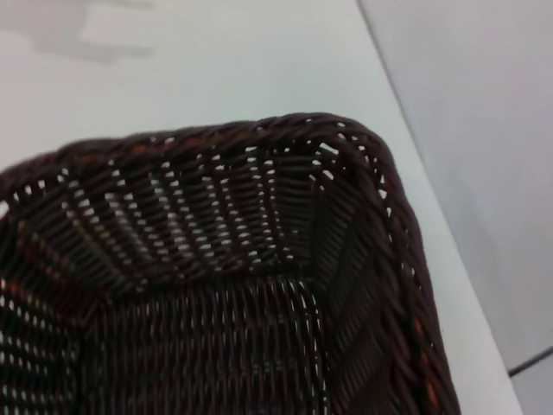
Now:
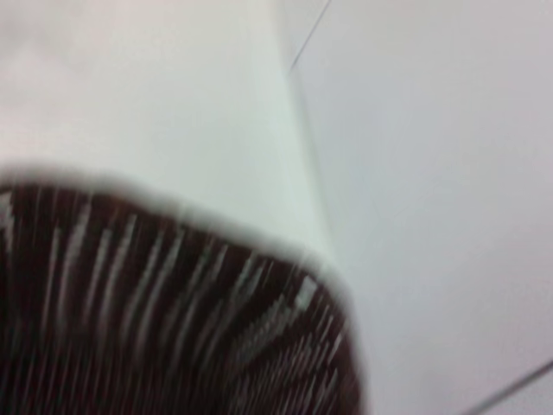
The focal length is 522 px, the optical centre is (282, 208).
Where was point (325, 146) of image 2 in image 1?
[402, 38]
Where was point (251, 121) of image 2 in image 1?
[319, 26]
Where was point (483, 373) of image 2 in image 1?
out of view
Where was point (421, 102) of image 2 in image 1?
out of view
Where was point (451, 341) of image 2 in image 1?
out of view
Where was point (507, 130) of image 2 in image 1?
out of view
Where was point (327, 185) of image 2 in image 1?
[410, 82]
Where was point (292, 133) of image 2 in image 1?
[366, 30]
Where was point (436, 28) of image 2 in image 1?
out of view
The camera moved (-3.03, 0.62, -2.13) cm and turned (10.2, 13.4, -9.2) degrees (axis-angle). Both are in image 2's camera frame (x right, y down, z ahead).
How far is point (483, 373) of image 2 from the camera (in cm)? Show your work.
In image 1: out of view, so can't triangulate
Depth ~ 29.2 cm
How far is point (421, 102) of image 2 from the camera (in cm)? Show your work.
In image 1: out of view, so can't triangulate
Depth ~ 36.3 cm
